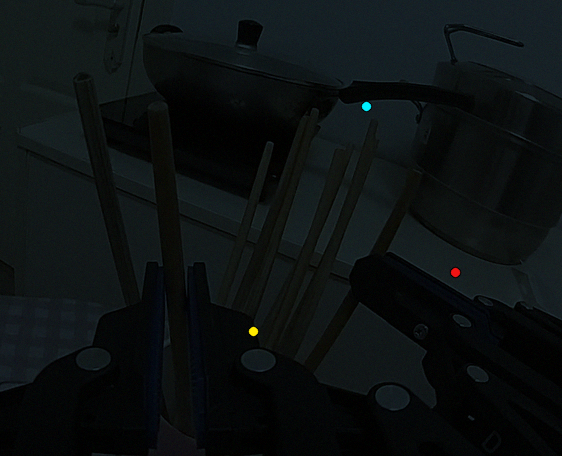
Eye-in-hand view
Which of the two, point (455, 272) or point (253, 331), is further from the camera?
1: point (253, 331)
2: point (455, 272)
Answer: 2
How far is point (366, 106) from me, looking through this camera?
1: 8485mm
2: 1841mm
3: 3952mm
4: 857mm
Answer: 4
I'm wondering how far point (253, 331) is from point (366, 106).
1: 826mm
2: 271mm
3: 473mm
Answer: 1
